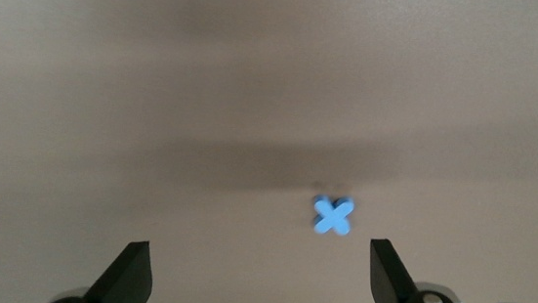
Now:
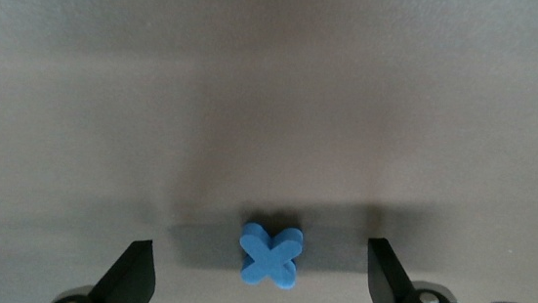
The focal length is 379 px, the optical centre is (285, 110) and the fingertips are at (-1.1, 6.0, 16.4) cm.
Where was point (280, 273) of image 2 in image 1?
[340, 224]
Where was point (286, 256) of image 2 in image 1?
[343, 213]
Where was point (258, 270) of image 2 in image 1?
[326, 223]
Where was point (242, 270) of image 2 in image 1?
[317, 223]
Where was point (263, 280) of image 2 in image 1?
[327, 231]
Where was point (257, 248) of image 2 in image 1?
[325, 210]
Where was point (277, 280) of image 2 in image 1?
[339, 227]
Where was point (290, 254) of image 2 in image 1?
[346, 211]
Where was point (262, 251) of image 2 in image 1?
[328, 211]
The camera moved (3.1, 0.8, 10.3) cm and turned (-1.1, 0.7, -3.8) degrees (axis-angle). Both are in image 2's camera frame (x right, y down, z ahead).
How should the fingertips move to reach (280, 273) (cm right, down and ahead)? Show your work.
Same point in image 1: (340, 224)
Lens distortion: small
Without the rotation = (340, 224) rotated by (1.1, -0.7, 3.8) degrees = (328, 219)
Disparity in y = 219 − 273 = -54 px
Pixels from centre = 219 − 110 = 109 px
Depth = (focal length × move down − pixels from centre × move ahead) / disparity = (379 × 0.8 − 109 × 10.3) / (-54) = (303.2 − 1122.7) / (-54) = -819.5 / (-54) = 15.2 cm
Right of the camera = (x − centre x) × depth / focal length = (280 − 285) × 15.2 / 379 = -0.2 cm
Down from the camera = (y − centre y) × depth / focal length = (273 − 110) × 15.2 / 379 = 6.5 cm
From the fingertips = (right, down, depth) − fingertips = (-0.2, 6.5, 15.2) − (-1.1, 6.0, 16.4) = (0.9, 0.5, -1.2) cm
Between the fingers? yes
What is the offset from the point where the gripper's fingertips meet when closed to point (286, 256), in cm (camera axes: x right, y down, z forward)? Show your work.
Same point in image 1: (343, 213)
Lens distortion: small
Without the rotation = (343, 213) rotated by (1.1, -0.7, 3.8) degrees = (331, 208)
Disparity in y = 208 − 256 = -48 px
Pixels from centre = 208 − 110 = 98 px
Depth = (focal length × move down − pixels from centre × move ahead) / disparity = (379 × 0.8 − 98 × 10.3) / (-48) = (303.2 − 1009.4) / (-48) = -706.2 / (-48) = 14.7 cm
Right of the camera = (x − centre x) × depth / focal length = (286 − 285) × 14.7 / 379 = 0.0 cm
Down from the camera = (y − centre y) × depth / focal length = (256 − 110) × 14.7 / 379 = 5.7 cm
From the fingertips = (right, down, depth) − fingertips = (0.0, 5.7, 14.7) − (-1.1, 6.0, 16.4) = (1.1, -0.3, -1.7) cm
Between the fingers? yes
